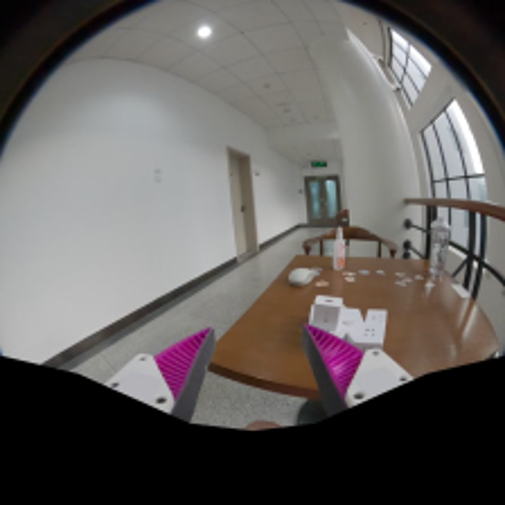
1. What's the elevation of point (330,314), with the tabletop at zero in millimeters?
68 mm
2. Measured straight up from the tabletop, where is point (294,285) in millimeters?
0 mm
